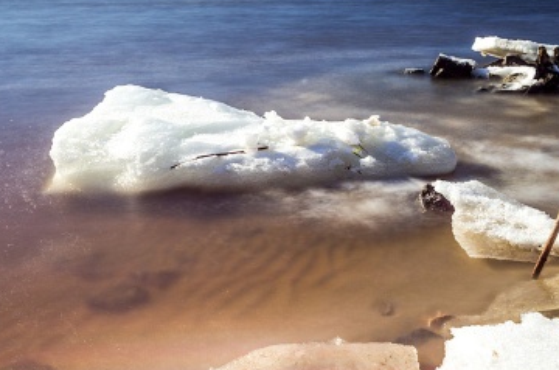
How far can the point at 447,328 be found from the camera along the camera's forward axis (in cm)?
311

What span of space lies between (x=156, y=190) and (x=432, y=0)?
45.5 meters

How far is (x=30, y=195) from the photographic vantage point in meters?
5.20

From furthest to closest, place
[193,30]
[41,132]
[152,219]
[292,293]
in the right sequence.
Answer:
[193,30]
[41,132]
[152,219]
[292,293]

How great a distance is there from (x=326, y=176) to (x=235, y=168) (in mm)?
894

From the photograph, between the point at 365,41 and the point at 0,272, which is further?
the point at 365,41

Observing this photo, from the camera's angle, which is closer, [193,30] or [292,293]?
[292,293]

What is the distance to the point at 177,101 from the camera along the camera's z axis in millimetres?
6979

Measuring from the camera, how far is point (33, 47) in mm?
18033

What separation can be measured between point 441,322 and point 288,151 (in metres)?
2.70

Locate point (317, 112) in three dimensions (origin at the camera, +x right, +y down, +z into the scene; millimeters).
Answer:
(627, -1200, 9007)

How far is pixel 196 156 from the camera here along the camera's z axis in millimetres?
5319

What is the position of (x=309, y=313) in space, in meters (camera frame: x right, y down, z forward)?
(0.18, 0.75, 3.32)

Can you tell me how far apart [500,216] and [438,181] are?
0.84 m

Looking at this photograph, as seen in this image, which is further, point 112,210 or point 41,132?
point 41,132

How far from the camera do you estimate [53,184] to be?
5416mm

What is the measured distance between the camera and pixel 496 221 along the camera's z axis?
4269mm

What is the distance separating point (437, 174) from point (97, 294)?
3.58m

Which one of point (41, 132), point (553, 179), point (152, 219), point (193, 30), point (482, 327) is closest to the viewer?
point (482, 327)

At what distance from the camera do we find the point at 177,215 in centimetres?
467

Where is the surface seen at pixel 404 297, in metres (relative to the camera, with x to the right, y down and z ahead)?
(0.77, 0.69, 3.45)

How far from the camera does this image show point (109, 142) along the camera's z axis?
18.6ft

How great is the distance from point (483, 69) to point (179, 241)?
30.1ft
